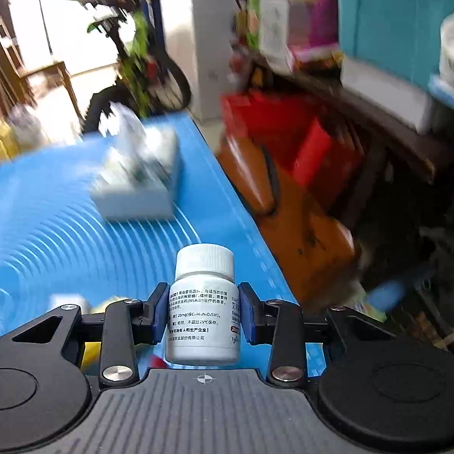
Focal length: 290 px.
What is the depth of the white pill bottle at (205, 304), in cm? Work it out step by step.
True span ≈ 2.9 cm
Opposite edges: (168, 303), (239, 306)
Apparent span = √((239 − 168)² + (306 − 303)²) = 71 px
Depth = focal length × true span / apparent span = 290 × 2.9 / 71 = 11.8 cm
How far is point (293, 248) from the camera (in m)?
0.563
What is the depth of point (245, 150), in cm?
61.2
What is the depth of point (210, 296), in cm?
11.2
